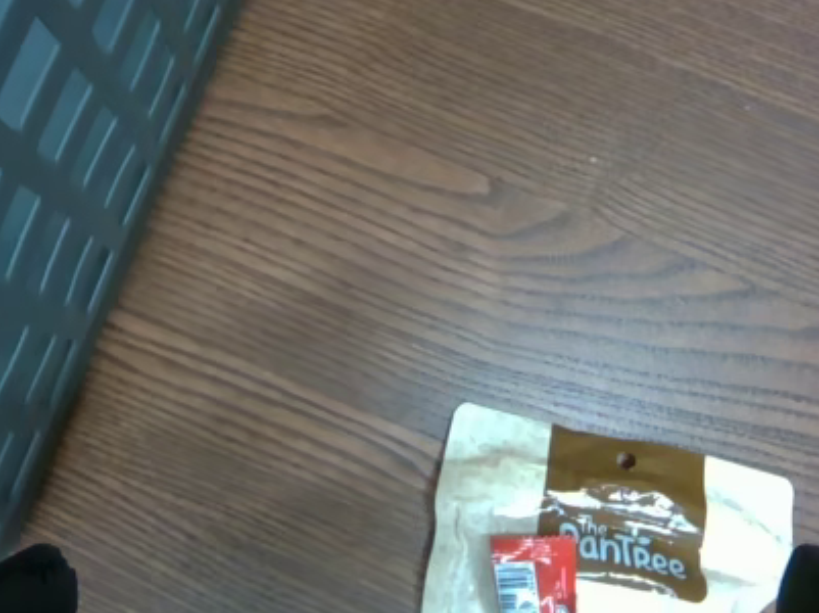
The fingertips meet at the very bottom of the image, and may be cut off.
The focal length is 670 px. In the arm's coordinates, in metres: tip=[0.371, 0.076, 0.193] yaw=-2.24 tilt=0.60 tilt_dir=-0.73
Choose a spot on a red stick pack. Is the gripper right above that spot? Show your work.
Red stick pack: at (532, 558)
Spot straight below the gripper: (395, 492)
Gap right in the image ≈ 0.054 m
Gap up in the image ≈ -0.023 m
Image right, in the arm's axes = (cos(yaw), sin(yaw)) = (cos(-2.24), sin(-2.24)) = (-0.620, -0.784)
Image up, in the arm's axes = (-sin(yaw), cos(yaw)) = (0.784, -0.620)
Move = gap right × image right + gap up × image up = 0.054 × (-0.620, -0.784) + (-0.023) × (0.784, -0.620) = (-0.052, -0.028) m
Goal = tip + move = (0.371, 0.076) + (-0.052, -0.028) = (0.319, 0.048) m
Distance to move = √((-0.052)² + (-0.028)²) = 0.059 m
Lined up (within 0.02 m)? 0.059 ≥ 0.02, so no
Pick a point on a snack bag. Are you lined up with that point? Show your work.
Snack bag: at (679, 520)
Spot straight below the gripper: (395, 492)
Gap right in the image ≈ 0.119 m
Gap up in the image ≈ -0.010 m
Image right, in the arm's axes = (cos(yaw), sin(yaw)) = (cos(-2.24), sin(-2.24)) = (-0.620, -0.784)
Image up, in the arm's axes = (-sin(yaw), cos(yaw)) = (0.784, -0.620)
Move = gap right × image right + gap up × image up = 0.119 × (-0.620, -0.784) + (-0.010) × (0.784, -0.620) = (-0.082, -0.087) m
Goal = tip + move = (0.371, 0.076) + (-0.082, -0.087) = (0.289, -0.011) m
Distance to move = √((-0.082)² + (-0.087)²) = 0.120 m
Lined up (within 0.02 m)? 0.120 ≥ 0.02, so no
